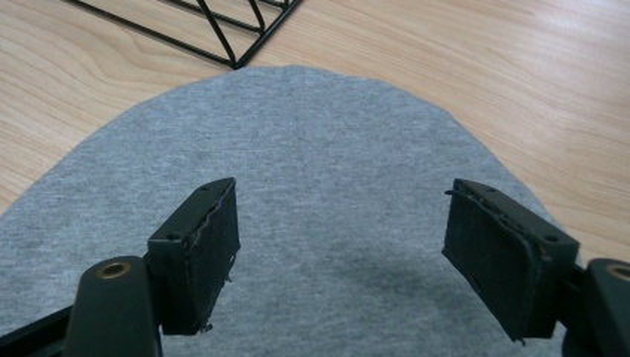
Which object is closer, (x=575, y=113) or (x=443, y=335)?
(x=443, y=335)

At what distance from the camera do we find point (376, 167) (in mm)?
157

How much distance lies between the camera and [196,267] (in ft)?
0.226

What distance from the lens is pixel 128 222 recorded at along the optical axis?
0.452 feet

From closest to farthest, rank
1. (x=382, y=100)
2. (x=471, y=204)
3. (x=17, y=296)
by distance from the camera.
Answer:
(x=471, y=204), (x=17, y=296), (x=382, y=100)

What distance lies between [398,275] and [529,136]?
0.378ft

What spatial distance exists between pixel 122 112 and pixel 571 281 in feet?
0.630

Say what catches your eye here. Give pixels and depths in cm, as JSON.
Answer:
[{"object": "grey beanie", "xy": [312, 162], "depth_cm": 15.6}]

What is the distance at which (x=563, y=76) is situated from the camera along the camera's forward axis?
202 millimetres

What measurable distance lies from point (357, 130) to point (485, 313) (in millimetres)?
98

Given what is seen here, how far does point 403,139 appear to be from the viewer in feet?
0.553

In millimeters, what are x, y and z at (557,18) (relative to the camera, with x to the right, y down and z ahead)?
(176, -115, 232)

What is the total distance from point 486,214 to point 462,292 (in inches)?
2.41

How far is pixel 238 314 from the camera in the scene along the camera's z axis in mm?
123

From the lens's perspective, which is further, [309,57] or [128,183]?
[309,57]

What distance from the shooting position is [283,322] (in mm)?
123

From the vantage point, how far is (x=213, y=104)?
16.8 cm

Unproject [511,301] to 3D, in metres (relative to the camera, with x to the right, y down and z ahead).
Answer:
(0.044, 0.027, 0.071)
